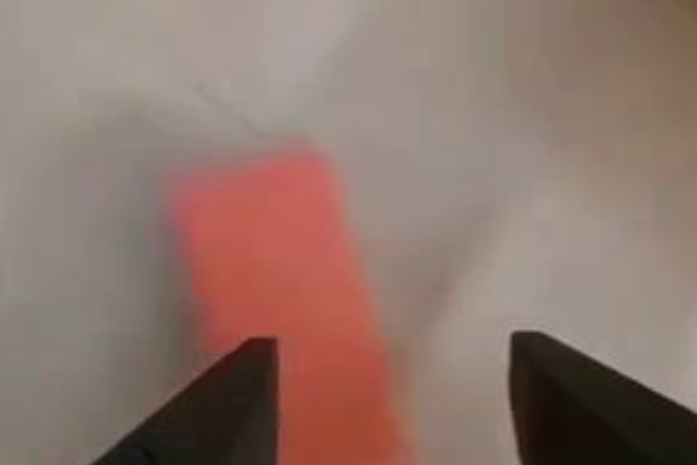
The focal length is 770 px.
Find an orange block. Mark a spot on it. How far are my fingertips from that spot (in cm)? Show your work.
Where the fingertips would meet: pixel (383, 364), depth ≈ 10.9 cm
Orange block: pixel (276, 278), depth ≈ 13.3 cm
Forward = object depth - fingertip depth = 13.3 - 10.9 = 2.4 cm
Right of the fingertips ≈ -1.6 cm
Down from the fingertips ≈ -1.1 cm
Total distance = sqrt(forward^2 + right^2 + down^2) = sqrt(2.4^2 + (-1.6)^2 + (-1.1)^2) = 3.1 cm
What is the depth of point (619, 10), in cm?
16.5
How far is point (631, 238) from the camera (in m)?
0.159
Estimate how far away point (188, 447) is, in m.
0.071
